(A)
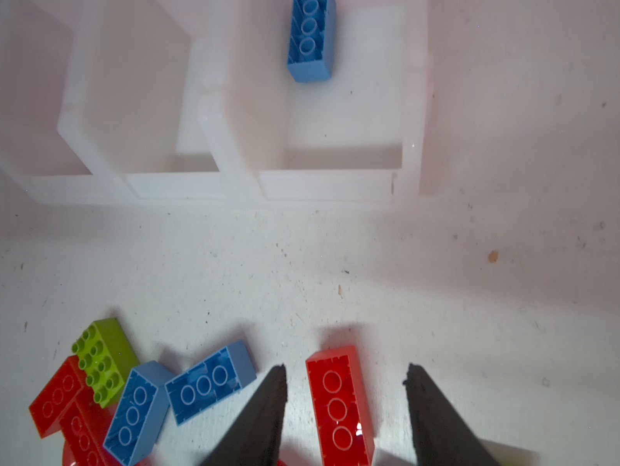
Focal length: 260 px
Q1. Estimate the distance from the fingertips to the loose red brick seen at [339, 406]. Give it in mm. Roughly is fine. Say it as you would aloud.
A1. ninety-eight millimetres

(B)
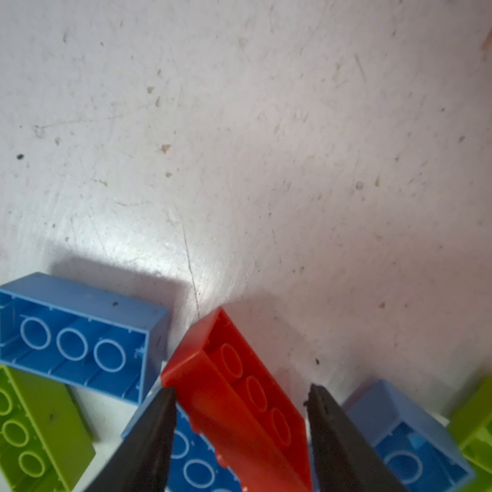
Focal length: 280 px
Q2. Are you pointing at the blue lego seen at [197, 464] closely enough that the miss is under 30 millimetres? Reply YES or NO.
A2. NO

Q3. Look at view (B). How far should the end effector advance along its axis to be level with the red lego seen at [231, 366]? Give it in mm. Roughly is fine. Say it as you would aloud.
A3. thirteen millimetres

